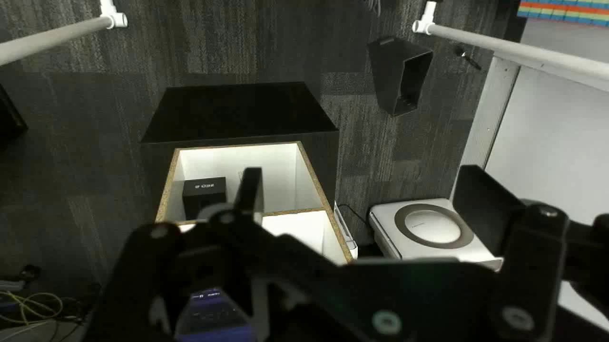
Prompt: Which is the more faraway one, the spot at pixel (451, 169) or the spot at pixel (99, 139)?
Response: the spot at pixel (451, 169)

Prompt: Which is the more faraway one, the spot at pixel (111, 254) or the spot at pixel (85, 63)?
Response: the spot at pixel (111, 254)

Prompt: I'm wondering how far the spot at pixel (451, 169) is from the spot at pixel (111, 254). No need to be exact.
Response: 1.5 m

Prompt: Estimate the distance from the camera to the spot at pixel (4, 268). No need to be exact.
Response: 1.4 m

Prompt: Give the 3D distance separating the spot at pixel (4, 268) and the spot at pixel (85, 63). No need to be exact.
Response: 0.9 m

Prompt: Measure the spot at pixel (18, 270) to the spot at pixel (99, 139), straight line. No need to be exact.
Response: 0.7 m

